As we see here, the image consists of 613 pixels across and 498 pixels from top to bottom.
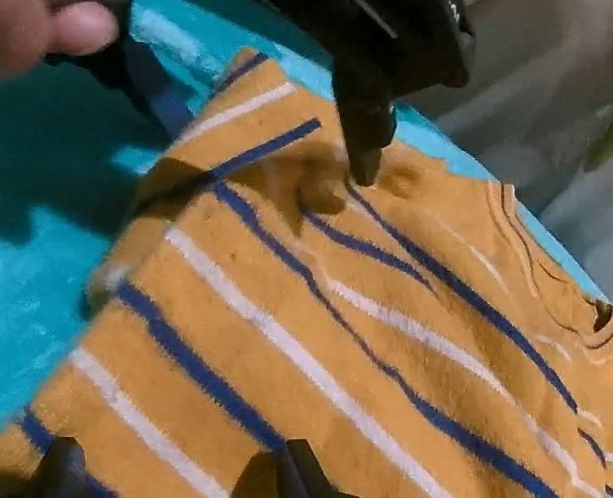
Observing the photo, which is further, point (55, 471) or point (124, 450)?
point (124, 450)

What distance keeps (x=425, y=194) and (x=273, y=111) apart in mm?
88

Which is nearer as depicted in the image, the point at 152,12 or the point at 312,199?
the point at 312,199

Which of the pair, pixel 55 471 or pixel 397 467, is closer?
pixel 55 471

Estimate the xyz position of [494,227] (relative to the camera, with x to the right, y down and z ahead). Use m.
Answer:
(0.116, -0.015, 0.293)

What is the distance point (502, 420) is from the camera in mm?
145

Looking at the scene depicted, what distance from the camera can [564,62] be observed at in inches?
13.38

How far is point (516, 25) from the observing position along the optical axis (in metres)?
0.343

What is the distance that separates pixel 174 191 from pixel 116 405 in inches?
3.49

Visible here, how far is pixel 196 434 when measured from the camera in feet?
0.367

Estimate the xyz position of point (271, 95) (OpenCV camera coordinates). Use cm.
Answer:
(-1.3, -7.1, 22.6)

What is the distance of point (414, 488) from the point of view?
0.432ft

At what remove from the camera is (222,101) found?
0.216 m

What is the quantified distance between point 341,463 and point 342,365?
0.091ft

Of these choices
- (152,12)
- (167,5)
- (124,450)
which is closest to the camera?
(124,450)

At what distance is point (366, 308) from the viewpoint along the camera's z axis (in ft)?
0.544

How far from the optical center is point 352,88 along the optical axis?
5.74 inches

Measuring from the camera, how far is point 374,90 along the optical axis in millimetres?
141

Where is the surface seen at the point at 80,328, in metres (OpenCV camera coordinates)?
(-0.069, 0.024, 0.142)

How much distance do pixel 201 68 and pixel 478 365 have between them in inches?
7.78

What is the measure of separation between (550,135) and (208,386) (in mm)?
379

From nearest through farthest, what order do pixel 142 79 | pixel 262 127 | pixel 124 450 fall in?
1. pixel 124 450
2. pixel 142 79
3. pixel 262 127
